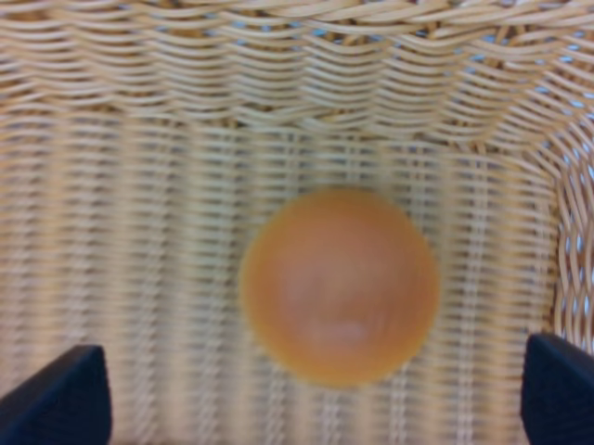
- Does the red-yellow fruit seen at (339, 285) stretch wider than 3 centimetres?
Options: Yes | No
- Yes
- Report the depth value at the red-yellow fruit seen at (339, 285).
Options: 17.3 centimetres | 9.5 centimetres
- 17.3 centimetres
